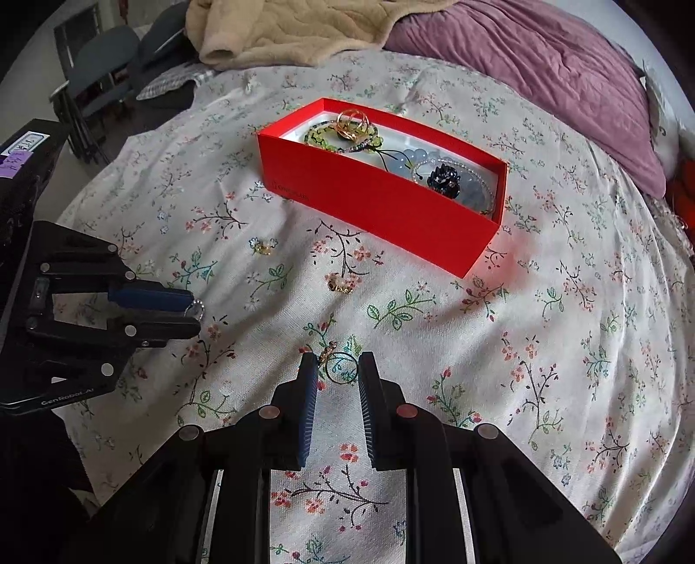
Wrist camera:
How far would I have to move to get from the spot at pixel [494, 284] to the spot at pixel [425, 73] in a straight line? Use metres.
0.374 m
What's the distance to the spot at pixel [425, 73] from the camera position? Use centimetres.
30.5 cm
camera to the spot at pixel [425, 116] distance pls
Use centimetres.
28.8 cm
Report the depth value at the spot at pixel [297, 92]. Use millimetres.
335 mm
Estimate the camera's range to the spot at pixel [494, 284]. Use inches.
6.7 in
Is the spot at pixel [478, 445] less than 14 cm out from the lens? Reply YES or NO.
YES
